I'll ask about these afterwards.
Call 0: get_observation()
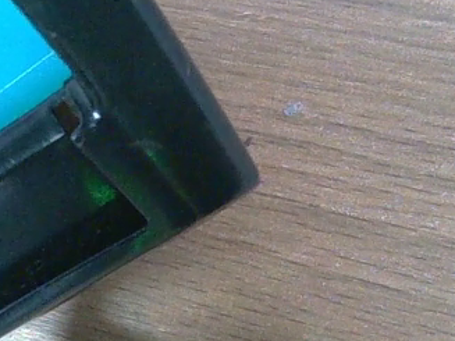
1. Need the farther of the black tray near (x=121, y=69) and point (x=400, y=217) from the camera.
point (x=400, y=217)
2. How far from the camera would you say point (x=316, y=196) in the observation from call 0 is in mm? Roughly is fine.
100
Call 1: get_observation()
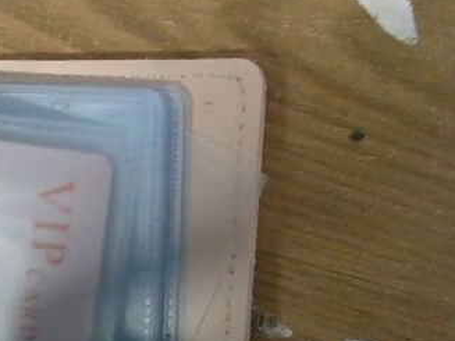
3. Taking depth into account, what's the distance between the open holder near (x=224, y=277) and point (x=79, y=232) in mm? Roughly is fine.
29
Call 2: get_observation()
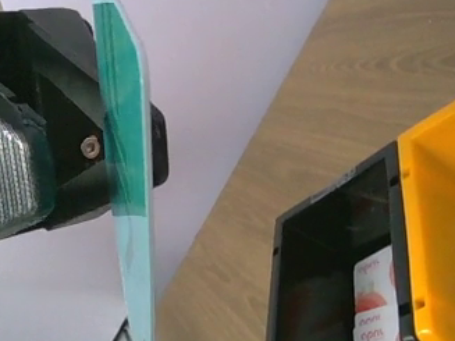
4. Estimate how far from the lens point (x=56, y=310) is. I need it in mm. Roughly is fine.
786
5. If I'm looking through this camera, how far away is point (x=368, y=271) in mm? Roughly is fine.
439
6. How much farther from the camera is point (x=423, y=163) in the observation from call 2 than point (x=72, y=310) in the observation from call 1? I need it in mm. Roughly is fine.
256
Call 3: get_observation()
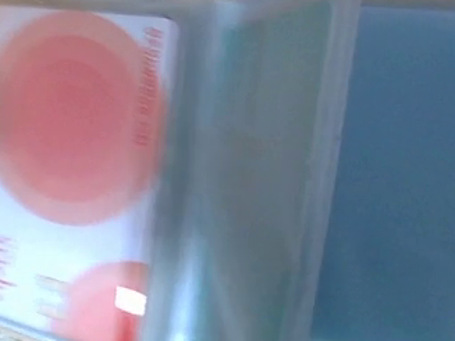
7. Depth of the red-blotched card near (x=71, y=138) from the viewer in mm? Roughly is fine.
144
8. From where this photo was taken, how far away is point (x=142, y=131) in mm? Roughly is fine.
138
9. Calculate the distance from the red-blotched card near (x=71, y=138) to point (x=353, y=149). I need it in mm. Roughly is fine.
72
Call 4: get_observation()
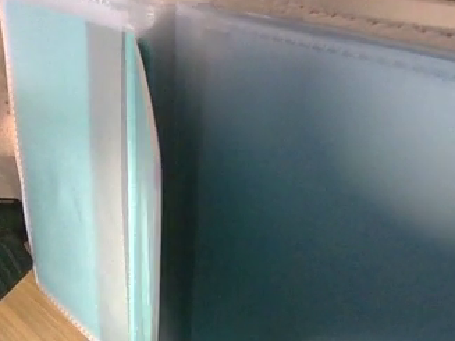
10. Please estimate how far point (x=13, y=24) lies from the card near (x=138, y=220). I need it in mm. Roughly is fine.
63
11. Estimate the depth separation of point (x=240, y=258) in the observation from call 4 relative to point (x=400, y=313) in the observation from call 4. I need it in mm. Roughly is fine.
22
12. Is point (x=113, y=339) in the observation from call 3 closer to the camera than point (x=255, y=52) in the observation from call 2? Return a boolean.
true
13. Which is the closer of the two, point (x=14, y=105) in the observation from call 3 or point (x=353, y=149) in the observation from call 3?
point (x=353, y=149) in the observation from call 3
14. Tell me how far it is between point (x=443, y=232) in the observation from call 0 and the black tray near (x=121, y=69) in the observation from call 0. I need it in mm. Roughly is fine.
69
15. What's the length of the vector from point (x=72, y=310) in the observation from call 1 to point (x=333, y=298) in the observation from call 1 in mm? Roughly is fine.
49
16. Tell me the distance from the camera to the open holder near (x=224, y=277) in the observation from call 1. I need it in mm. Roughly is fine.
103
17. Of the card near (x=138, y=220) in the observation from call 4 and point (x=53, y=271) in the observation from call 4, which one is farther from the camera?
point (x=53, y=271) in the observation from call 4
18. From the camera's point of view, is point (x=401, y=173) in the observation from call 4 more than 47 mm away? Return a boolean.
true
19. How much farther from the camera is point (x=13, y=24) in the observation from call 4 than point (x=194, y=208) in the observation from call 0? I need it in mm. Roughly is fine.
69
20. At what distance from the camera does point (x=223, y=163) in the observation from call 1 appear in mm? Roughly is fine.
101
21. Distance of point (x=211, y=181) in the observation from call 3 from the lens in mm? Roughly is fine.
133
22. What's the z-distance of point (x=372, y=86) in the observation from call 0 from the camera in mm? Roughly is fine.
100
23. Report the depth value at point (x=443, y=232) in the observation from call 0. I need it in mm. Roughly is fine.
99
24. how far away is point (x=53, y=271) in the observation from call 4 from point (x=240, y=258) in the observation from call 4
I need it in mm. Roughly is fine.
81
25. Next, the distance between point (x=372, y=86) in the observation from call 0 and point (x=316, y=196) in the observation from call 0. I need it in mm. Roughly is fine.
21
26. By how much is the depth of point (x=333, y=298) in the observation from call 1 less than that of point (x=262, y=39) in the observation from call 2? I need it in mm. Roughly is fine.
710
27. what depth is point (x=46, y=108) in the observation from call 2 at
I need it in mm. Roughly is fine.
152
